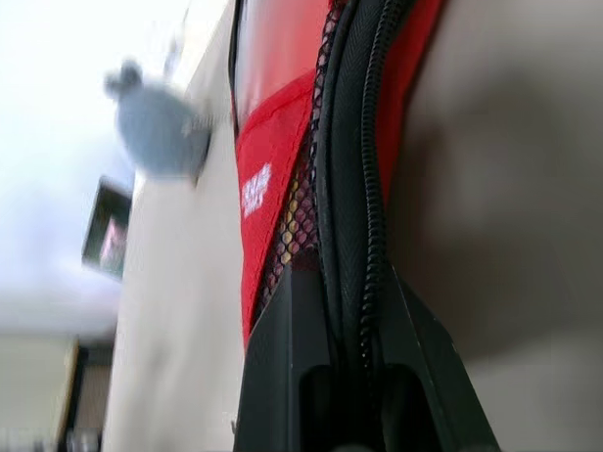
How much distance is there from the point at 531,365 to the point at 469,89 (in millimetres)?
83

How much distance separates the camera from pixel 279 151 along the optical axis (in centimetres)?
12.4

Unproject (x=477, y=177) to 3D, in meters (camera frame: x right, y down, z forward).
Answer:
(0.052, -0.014, 0.115)

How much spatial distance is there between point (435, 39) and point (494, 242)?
78 millimetres

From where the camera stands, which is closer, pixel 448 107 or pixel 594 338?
pixel 594 338

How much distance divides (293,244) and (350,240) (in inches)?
1.18

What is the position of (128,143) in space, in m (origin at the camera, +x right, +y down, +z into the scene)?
(-0.162, -0.078, 0.356)

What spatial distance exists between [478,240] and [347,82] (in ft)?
0.203

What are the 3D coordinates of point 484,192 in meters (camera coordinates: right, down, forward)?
(0.053, -0.010, 0.112)

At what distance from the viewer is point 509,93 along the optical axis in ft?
0.369

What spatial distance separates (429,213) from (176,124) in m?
0.295

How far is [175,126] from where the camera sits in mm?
358

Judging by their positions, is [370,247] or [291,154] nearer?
[370,247]

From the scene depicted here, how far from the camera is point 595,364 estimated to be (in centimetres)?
8.8

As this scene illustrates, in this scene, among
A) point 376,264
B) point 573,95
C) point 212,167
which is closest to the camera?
point 376,264

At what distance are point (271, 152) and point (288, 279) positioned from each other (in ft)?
0.218

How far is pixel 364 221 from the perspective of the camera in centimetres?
7.1

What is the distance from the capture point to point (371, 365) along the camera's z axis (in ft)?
0.212

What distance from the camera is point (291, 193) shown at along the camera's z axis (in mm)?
105

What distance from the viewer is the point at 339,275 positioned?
70 mm

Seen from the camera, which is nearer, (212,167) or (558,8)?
(558,8)

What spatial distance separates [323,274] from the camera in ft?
0.237

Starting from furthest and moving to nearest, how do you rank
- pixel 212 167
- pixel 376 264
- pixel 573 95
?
pixel 212 167 > pixel 573 95 > pixel 376 264
